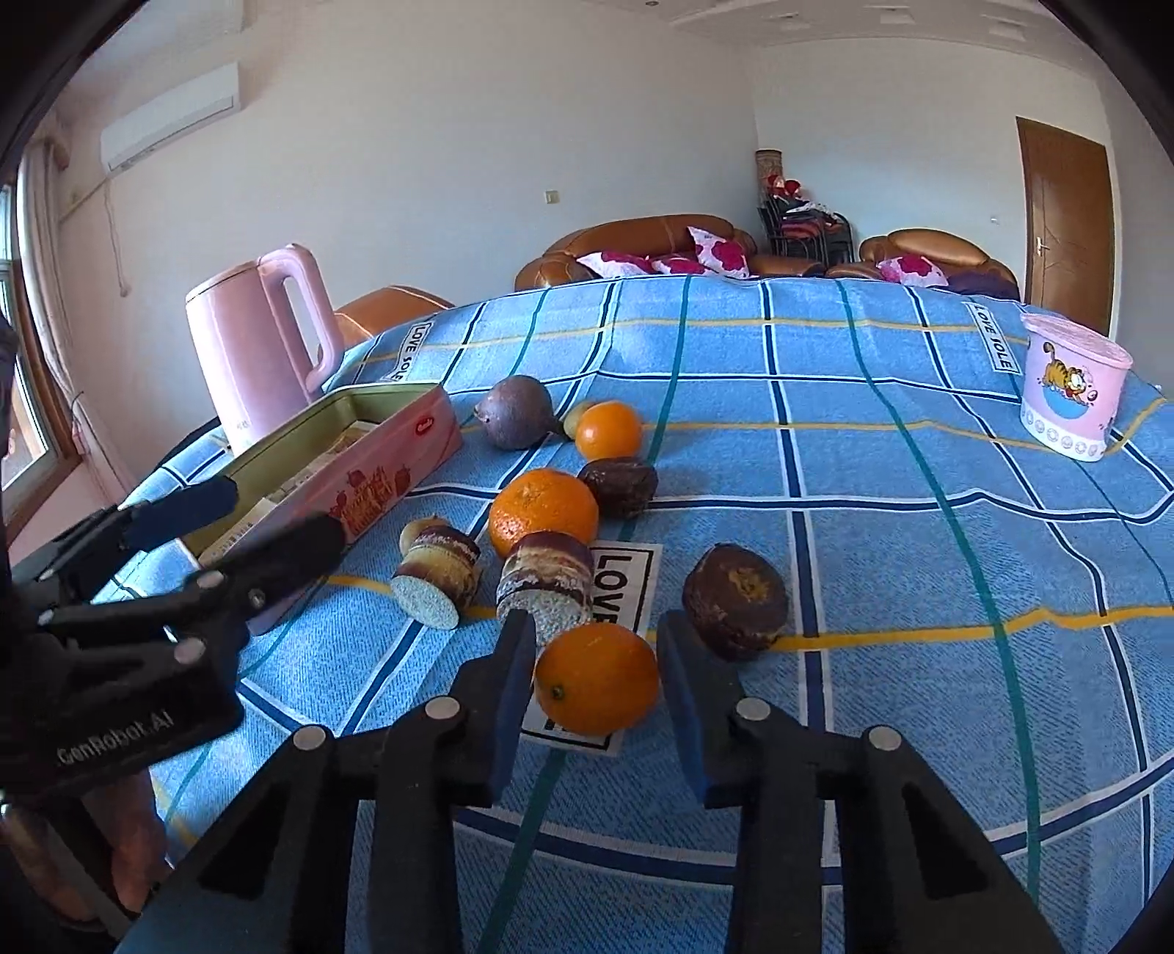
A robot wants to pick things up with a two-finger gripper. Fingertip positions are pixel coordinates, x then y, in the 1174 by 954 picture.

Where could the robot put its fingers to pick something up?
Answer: [[384, 627], [511, 556]]

